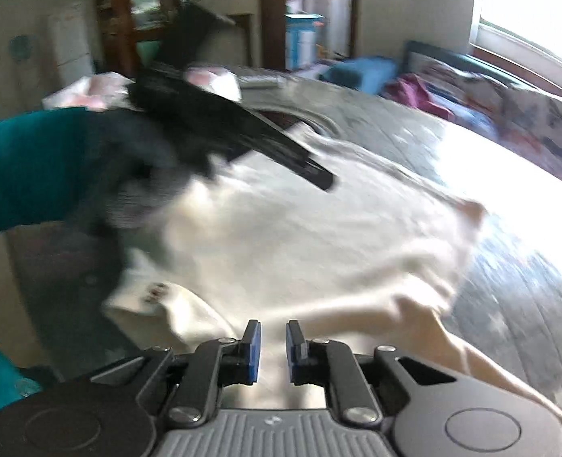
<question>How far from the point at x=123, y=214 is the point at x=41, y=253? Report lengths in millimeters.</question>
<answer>About 175 mm.</answer>
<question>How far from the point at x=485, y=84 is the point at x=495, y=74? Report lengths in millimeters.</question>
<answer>About 156 mm.</answer>
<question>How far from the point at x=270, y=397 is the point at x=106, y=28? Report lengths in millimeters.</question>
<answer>About 4718 mm.</answer>
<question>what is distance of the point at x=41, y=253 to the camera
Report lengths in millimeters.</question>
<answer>About 261 mm.</answer>
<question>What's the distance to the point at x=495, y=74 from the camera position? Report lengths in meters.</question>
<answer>About 1.270 m.</answer>
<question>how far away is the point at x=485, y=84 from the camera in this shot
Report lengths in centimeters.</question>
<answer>About 126.9 cm.</answer>
